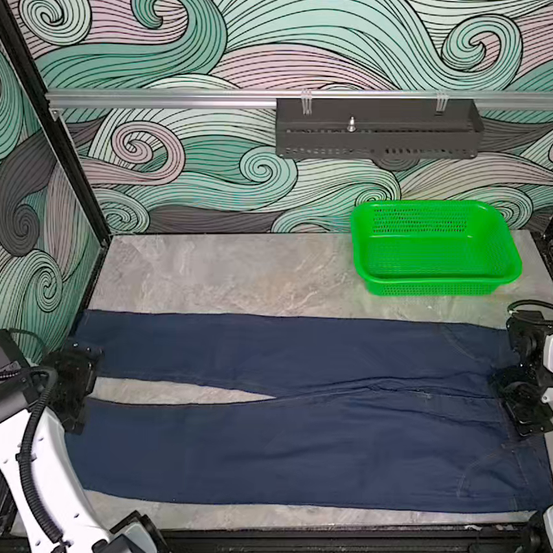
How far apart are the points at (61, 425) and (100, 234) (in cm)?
84.2
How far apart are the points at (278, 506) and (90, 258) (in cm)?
79.3
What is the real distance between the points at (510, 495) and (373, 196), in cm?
73.3
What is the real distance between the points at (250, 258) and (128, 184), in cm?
35.3
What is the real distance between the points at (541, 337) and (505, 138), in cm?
56.7
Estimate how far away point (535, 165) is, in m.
1.139
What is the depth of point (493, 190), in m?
1.198
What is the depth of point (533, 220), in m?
1.274
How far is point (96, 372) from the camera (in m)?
0.684
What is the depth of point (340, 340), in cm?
105.9
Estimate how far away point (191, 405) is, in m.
0.932
